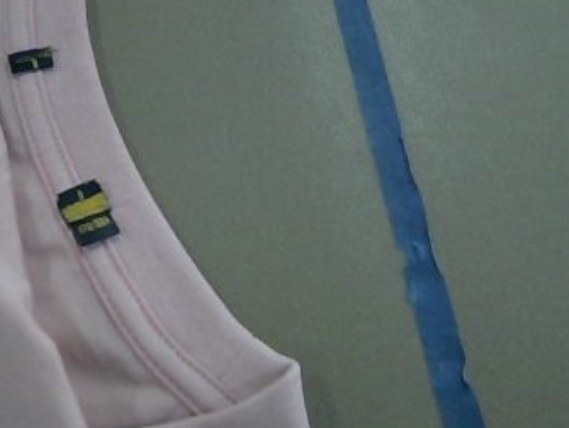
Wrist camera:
* **estimated 3D distance, point column 238, row 262 to the curved collar at column 133, row 326:** 3.2 centimetres
* **the curved collar at column 133, row 326 depth estimate:** 19.3 centimetres
* **point column 564, row 253 distance from viewpoint:** 21.4 centimetres
* **measured depth of point column 238, row 416:** 18.5 centimetres
* **depth to point column 238, row 262:** 20.3 centimetres
* **real distance point column 21, row 208 to point column 440, row 211:** 11.1 centimetres
* **spatial distance point column 416, row 264 to point column 141, row 94:** 8.7 centimetres
